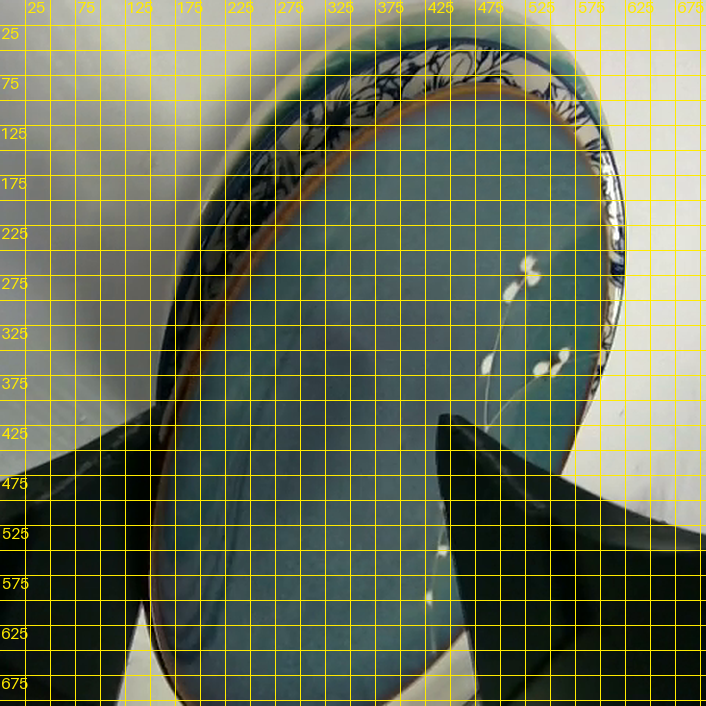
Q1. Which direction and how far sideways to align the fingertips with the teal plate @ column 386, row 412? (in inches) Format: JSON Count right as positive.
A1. {"right_in": 1.0}

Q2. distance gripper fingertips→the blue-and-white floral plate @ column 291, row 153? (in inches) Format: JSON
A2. {"result_in": 2.8}

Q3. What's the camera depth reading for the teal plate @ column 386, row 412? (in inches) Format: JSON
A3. {"result_in": 7.9}

